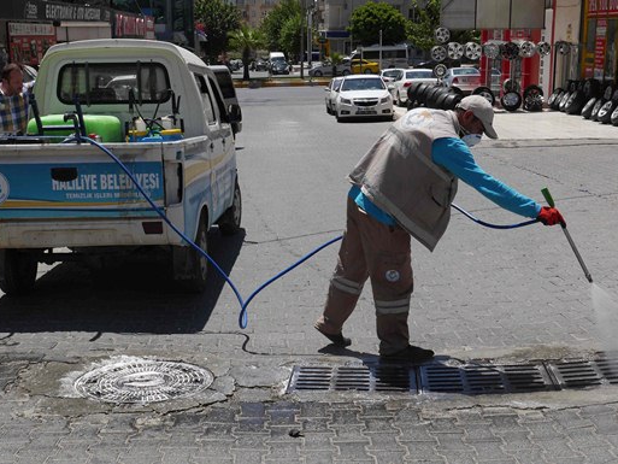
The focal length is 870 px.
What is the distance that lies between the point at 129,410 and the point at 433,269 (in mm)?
4118

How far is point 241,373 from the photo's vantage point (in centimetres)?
564

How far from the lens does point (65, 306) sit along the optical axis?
287 inches

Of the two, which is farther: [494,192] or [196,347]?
[196,347]

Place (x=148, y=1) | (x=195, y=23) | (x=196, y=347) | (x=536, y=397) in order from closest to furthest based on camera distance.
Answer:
1. (x=536, y=397)
2. (x=196, y=347)
3. (x=148, y=1)
4. (x=195, y=23)

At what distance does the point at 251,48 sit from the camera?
76.3m

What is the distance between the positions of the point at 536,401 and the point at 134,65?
202 inches

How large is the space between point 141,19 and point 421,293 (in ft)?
89.3

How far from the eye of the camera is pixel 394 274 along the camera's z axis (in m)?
5.55

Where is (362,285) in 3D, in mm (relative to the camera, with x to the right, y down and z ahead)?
(364, 364, 5944)

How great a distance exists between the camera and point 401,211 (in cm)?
540

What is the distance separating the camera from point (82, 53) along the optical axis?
27.8ft

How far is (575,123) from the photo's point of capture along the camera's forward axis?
2404 centimetres

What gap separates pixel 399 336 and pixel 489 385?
68cm

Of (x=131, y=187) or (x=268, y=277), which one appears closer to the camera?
(x=131, y=187)

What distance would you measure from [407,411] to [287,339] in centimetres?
158

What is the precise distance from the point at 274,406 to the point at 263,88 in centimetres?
5192

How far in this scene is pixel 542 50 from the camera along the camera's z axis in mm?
29076

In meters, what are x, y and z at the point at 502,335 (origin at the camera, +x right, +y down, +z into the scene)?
(1.44, 0.77, 6.38)

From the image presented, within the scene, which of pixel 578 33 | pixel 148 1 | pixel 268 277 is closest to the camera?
pixel 268 277

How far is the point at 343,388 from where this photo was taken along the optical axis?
5394 millimetres

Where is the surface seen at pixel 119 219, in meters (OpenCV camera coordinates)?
(-1.46, -0.09, 6.76)

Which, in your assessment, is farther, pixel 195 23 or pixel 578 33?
pixel 195 23
